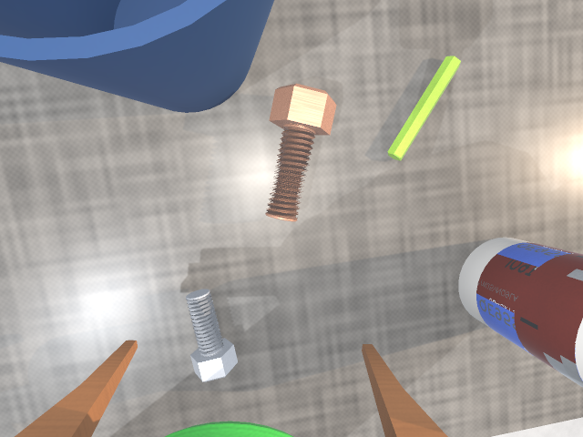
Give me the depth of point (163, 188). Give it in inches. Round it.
6
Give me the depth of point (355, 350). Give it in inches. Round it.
7
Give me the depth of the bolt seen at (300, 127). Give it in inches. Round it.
6
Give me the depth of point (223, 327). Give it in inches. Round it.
7
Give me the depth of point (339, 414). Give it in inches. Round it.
7
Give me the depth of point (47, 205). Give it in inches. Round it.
6
